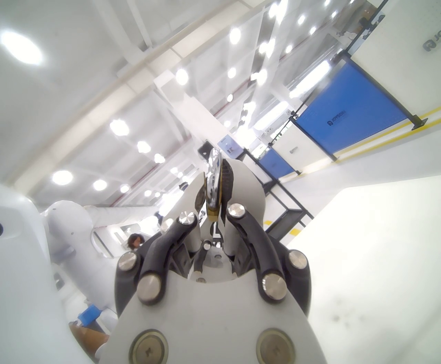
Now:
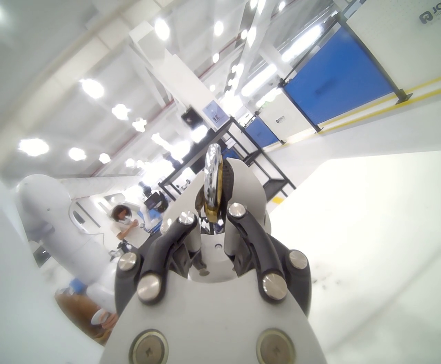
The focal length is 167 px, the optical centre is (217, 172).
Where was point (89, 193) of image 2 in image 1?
[106, 223]
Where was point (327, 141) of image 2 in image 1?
[343, 170]
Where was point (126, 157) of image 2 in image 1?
[144, 188]
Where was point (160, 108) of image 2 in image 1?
[178, 143]
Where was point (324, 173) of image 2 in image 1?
[341, 202]
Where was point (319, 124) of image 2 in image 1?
[334, 153]
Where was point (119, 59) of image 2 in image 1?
[144, 101]
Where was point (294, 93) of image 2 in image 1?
[306, 125]
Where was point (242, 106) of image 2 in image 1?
[256, 138]
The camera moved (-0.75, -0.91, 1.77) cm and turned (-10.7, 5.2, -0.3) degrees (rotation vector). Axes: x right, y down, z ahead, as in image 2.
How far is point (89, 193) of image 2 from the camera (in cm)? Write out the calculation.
Match in image 1: (106, 223)
Lens distortion: small
Without the rotation = (106, 223) rotated by (10.7, -5.2, 0.3) degrees = (88, 192)
Shift in x = 88 - 89 = -1 px, too small to triangulate
Estimated depth ≈ 480.5 cm
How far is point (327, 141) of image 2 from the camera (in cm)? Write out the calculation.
Match in image 1: (343, 170)
Lens distortion: too large to triangulate
Estimated depth ≈ 232.8 cm
